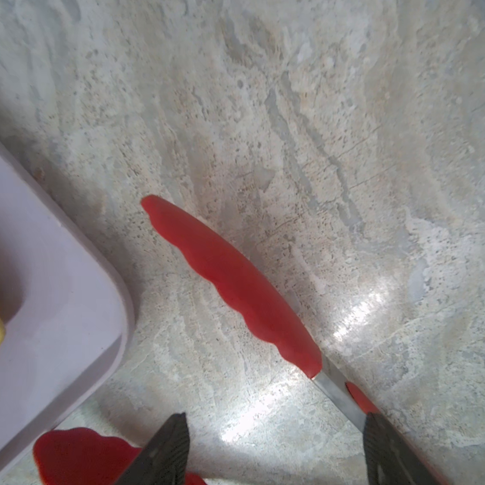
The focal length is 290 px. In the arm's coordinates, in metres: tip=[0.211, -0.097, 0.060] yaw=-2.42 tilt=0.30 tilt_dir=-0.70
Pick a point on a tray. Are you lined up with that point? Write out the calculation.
Tray: at (9, 236)
Going straight down, the gripper lands at: (274, 356)
Offset right in the image: about -0.120 m
Offset up in the image: about 0.055 m
Image right, in the arm's axes = (cos(yaw), sin(yaw)) = (cos(-2.42), sin(-2.42)) = (-0.751, -0.661)
Image up, in the arm's axes = (-sin(yaw), cos(yaw)) = (0.661, -0.751)
Move = offset right * image right + offset up * image up = -0.120 * (-0.751, -0.661) + 0.055 * (0.661, -0.751) = (0.126, 0.038) m
Goal = tip + move = (0.211, -0.097) + (0.126, 0.038) = (0.337, -0.059) m
Distance to move = sqrt(0.126^2 + 0.038^2) = 0.132 m
Lined up (within 0.02 m)? 0.132 >= 0.02, so no
